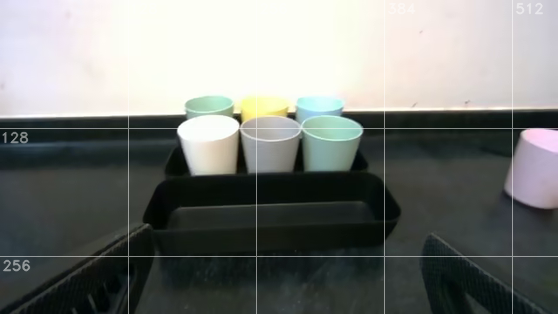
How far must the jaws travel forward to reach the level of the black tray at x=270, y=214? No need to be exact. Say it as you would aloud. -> eight inches
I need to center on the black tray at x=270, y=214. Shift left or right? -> left
